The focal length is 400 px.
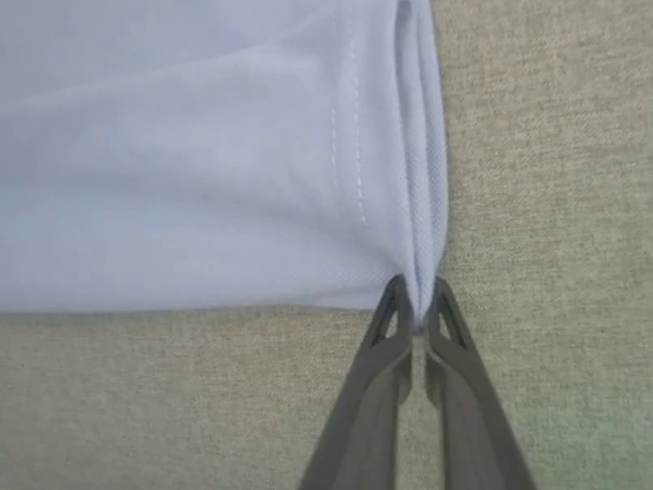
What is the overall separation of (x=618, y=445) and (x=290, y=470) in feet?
0.323

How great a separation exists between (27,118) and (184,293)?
9.0cm

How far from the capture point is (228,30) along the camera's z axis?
132 millimetres

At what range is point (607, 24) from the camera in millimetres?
90

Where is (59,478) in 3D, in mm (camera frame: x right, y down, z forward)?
(-107, 95, 179)

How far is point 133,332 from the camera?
15.8 cm

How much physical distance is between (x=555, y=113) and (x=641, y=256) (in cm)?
4.3

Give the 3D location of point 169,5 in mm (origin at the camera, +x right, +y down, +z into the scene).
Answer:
(-51, -79, 143)

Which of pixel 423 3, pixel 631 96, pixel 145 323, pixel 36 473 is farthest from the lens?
pixel 36 473

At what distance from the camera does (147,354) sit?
15.6cm

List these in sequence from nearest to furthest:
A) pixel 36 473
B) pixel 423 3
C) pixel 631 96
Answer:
pixel 631 96, pixel 423 3, pixel 36 473

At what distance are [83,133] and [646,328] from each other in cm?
18.5

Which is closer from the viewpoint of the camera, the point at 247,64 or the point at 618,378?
the point at 618,378

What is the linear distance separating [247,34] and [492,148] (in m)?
0.083

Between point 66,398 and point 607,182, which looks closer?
point 607,182

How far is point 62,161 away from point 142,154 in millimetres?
38

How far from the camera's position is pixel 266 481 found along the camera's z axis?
0.137 meters

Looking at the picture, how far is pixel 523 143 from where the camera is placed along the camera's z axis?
100 millimetres

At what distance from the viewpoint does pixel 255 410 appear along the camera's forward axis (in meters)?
0.138

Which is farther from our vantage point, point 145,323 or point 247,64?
point 145,323

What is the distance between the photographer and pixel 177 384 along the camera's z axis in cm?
15.1

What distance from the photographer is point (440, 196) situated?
0.101 meters

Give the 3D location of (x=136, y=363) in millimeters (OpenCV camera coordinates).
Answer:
(-67, 43, 158)
